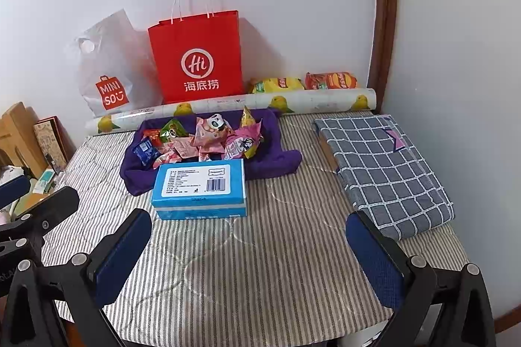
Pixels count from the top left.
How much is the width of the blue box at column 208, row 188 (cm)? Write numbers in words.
ten centimetres

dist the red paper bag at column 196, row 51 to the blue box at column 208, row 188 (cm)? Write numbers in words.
thirty-six centimetres

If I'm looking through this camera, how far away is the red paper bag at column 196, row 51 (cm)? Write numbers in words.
fifty-three centimetres

